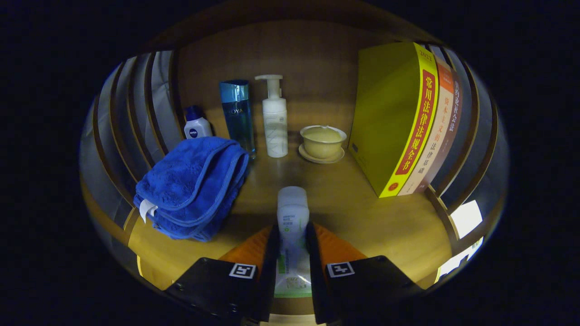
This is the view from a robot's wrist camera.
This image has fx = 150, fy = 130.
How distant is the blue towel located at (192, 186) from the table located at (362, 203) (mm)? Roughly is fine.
about 227 mm
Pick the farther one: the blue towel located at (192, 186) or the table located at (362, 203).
the table
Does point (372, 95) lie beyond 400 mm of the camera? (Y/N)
N
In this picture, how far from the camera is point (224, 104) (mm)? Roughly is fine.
about 222 mm
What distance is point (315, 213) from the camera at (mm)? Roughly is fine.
about 191 mm
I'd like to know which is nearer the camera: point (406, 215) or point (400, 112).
point (400, 112)
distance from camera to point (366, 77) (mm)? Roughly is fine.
about 188 mm
